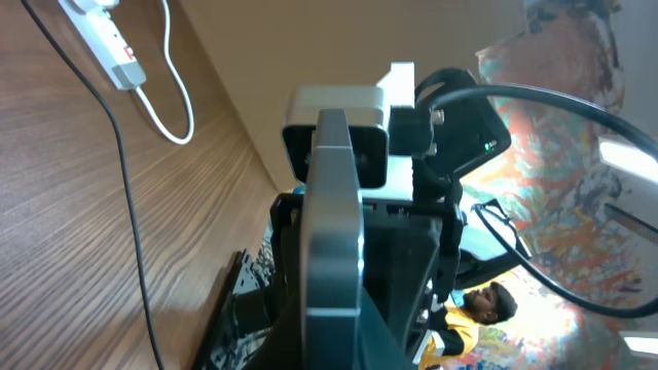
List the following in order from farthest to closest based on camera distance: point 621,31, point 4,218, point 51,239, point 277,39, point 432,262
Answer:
point 621,31 > point 277,39 > point 51,239 > point 4,218 > point 432,262

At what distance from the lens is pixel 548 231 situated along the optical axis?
2.727 m

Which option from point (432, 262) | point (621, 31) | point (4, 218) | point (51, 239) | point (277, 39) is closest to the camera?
point (432, 262)

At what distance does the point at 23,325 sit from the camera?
0.868ft

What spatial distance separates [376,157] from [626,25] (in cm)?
290.2

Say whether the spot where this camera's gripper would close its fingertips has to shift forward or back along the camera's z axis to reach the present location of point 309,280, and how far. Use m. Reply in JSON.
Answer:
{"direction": "back", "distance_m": 0.030}

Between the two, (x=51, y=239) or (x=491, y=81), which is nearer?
(x=51, y=239)

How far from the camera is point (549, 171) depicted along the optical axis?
99.09 inches

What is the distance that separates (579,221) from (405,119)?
10.708 ft

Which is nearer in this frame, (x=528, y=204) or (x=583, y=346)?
(x=528, y=204)

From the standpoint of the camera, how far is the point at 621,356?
3.203 metres

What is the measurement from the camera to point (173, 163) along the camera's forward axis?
1.774ft

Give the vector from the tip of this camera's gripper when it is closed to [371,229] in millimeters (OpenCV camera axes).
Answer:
(21, -13, 64)

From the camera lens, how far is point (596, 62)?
7.229 feet

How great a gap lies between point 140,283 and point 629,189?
10.886ft

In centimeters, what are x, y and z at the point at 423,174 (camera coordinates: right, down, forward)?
(6.4, -0.8, 22.7)

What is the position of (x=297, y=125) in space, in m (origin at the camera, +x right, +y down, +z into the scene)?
(-0.013, -0.024, 0.133)

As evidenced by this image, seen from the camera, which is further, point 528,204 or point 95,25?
point 528,204

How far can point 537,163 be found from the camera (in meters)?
2.493

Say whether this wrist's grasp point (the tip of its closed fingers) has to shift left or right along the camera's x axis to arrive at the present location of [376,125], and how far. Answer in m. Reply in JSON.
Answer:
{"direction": "right", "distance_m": 0.019}

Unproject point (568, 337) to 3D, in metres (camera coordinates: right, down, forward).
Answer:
(2.263, 1.442, 3.127)

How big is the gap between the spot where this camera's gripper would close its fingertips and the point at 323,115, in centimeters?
6.1

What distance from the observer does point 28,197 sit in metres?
0.303

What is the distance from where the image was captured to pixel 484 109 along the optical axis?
0.206m

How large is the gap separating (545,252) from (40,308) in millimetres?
3305

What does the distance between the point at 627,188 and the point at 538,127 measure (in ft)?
3.059

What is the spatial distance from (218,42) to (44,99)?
55.7 cm
